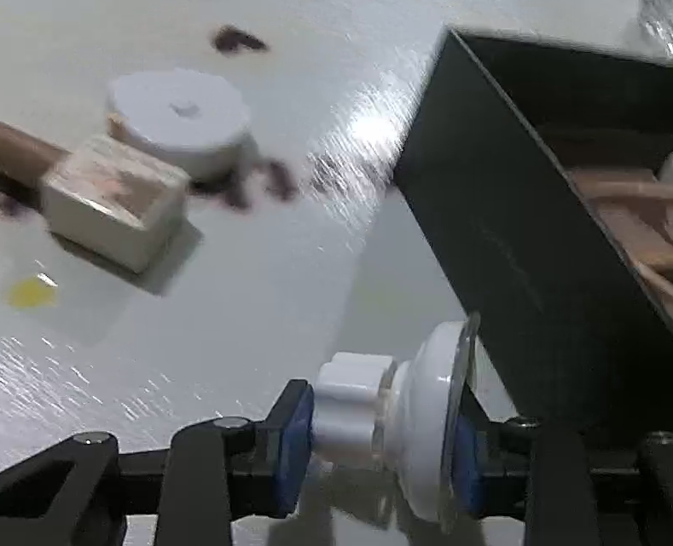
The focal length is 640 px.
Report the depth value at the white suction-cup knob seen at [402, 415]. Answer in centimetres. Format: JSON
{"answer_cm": 13.0}

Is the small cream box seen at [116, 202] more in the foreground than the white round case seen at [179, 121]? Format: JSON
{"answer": true}

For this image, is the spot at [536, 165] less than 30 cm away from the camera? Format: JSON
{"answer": true}

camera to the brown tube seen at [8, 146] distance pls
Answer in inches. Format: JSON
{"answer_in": 7.5}

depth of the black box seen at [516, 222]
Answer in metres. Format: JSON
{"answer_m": 0.187}

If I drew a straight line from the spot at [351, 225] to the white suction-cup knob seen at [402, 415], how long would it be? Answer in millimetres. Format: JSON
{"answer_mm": 112}

